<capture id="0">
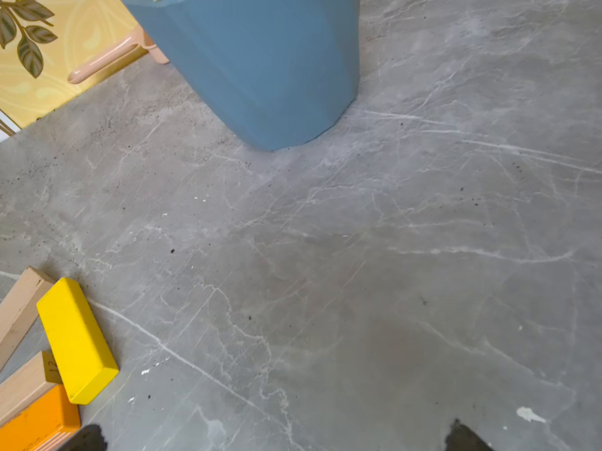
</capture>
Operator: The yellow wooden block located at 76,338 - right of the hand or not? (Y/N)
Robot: N
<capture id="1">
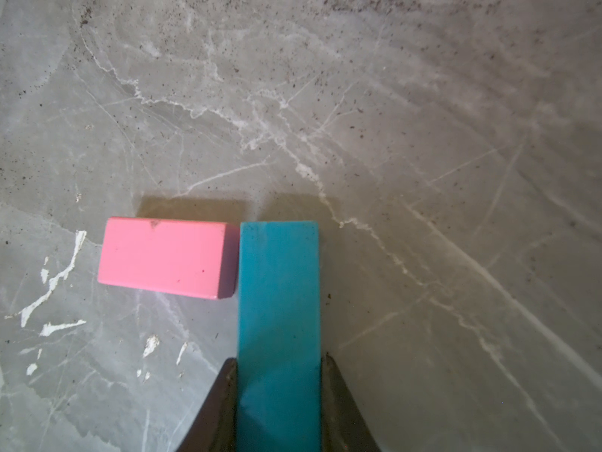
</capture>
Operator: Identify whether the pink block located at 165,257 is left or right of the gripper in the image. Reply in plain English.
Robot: To grasp the pink block located at 165,257, the jaws have to slide left.
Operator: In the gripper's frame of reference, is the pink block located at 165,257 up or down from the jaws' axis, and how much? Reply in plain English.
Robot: In the wrist camera image, the vertical offset of the pink block located at 165,257 from the gripper's pointing line is 1.2 inches up.
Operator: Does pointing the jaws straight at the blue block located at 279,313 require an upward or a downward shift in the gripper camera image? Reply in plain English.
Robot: Per the wrist feed, pointing the jaws at the blue block located at 279,313 needs a move up.
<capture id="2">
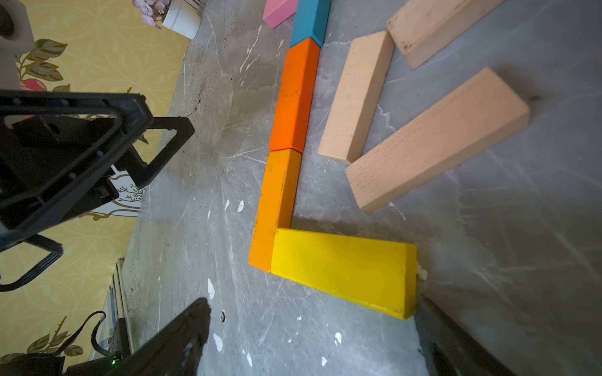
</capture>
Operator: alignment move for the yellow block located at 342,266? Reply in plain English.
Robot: The alignment correction needed for the yellow block located at 342,266 in the tool frame is 0.7 inches to the right and 0.1 inches up.
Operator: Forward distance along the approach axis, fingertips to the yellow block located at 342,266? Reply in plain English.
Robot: The remaining forward travel before the fingers are even with the yellow block located at 342,266 is 0.8 inches.
